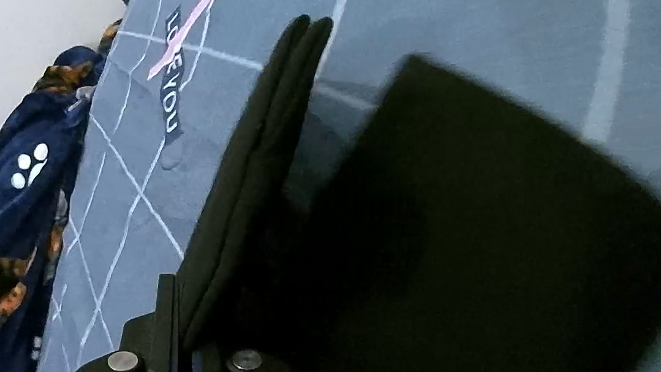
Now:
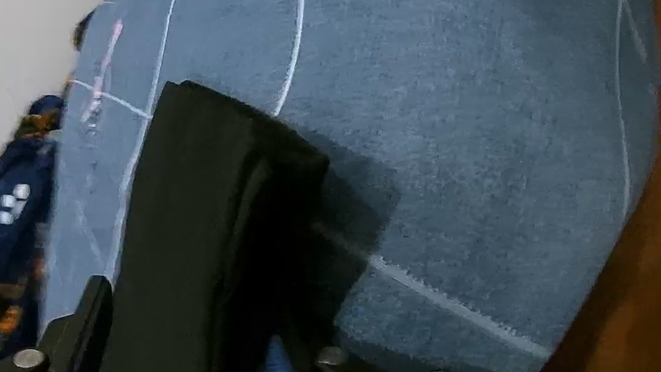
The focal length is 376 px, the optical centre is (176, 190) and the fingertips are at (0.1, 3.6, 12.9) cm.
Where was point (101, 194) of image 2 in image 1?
[194, 170]
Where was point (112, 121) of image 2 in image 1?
[209, 81]
